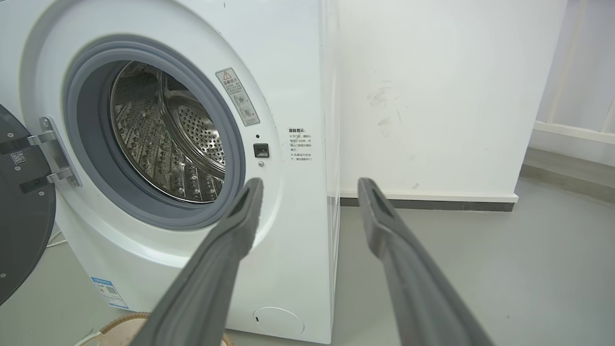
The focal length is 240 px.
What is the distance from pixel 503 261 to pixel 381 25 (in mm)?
839

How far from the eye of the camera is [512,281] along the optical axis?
26.29 inches

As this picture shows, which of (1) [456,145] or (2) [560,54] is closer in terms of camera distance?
(1) [456,145]

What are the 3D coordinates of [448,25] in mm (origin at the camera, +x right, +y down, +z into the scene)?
(433, -455, 724)

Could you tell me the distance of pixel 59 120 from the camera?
0.41 m

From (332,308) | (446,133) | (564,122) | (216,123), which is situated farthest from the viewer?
(564,122)

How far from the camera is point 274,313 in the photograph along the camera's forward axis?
20.20 inches

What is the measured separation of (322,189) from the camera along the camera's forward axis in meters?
0.36

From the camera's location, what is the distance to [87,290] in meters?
0.73

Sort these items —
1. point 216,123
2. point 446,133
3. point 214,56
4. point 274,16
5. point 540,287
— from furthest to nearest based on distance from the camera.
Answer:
point 446,133 → point 540,287 → point 216,123 → point 214,56 → point 274,16

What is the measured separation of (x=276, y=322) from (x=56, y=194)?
0.53 m

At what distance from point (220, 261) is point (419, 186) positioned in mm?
1010

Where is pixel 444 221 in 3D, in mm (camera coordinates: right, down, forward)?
(530, 188, 927)

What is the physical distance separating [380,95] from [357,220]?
0.49 meters

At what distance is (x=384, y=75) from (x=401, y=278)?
0.87 metres

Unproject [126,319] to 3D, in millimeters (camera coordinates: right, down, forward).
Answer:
(-373, 302, 477)

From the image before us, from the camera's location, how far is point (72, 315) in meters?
0.65

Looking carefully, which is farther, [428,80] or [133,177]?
[428,80]

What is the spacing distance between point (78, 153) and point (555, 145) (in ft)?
6.36

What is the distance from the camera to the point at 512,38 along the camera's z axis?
704mm

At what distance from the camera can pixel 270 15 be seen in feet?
0.88

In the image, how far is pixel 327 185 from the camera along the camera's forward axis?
363 mm

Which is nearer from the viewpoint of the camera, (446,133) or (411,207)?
(446,133)
